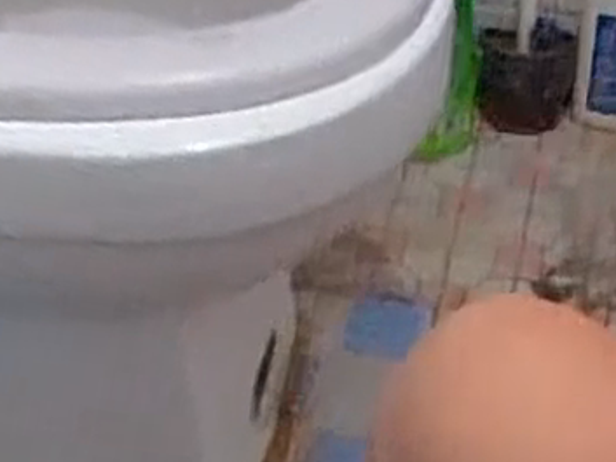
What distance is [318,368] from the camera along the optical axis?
1056mm

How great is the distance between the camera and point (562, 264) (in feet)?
3.78

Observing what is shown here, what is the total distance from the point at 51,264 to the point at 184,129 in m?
0.12

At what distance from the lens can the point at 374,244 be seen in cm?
119.4

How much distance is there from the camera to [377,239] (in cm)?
120.1

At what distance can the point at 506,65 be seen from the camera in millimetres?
1304

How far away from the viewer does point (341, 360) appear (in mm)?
1070

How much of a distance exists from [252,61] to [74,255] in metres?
0.14

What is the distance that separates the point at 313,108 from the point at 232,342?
311 millimetres

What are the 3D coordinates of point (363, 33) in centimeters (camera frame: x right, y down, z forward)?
(3.1, -10.9, 72.2)

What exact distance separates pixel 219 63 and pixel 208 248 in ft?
0.34

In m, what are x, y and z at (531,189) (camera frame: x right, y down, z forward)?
(0.210, -0.039, 1.224)

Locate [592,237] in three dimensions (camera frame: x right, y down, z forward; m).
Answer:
(0.256, 0.007, 1.170)

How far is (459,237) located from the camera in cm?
118.5

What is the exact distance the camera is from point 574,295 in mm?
1144

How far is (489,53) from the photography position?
1292 mm
